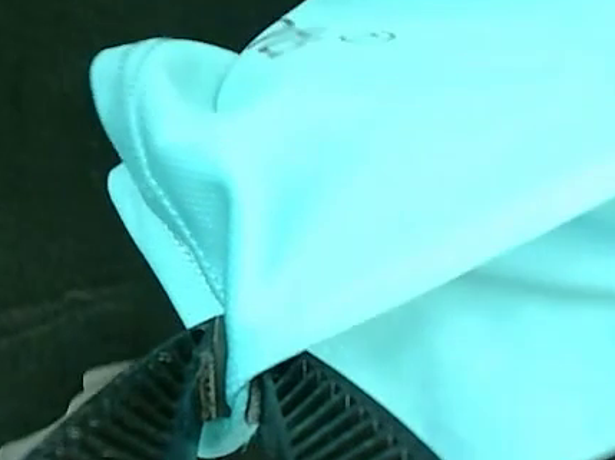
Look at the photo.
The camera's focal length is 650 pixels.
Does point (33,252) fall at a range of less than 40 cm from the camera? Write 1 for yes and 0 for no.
1
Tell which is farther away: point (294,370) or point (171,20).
point (171,20)
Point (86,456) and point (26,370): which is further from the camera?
point (26,370)
